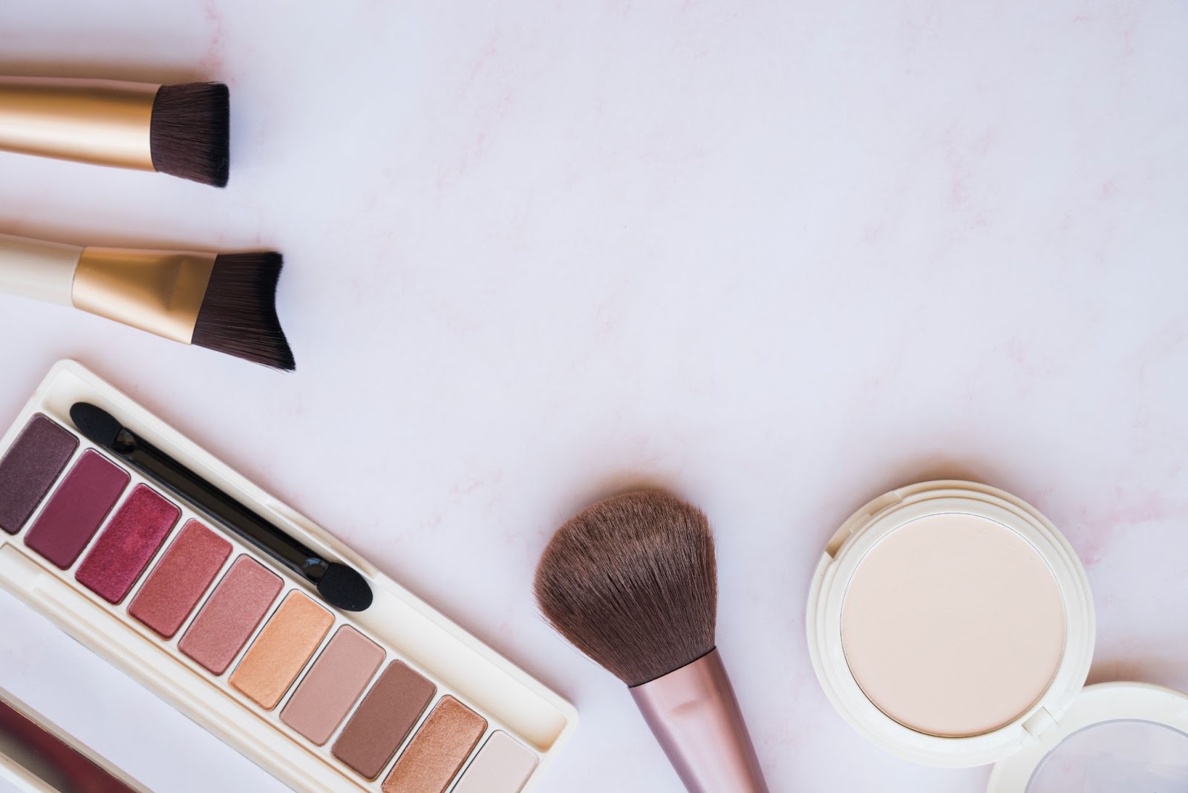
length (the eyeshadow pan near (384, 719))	2.7 centimetres
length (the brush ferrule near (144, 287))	3.1 centimetres
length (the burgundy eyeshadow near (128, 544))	2.8 centimetres
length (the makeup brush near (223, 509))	8.6 centimetres
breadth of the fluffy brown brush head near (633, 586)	4.2 centimetres
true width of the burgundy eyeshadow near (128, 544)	1.3 centimetres
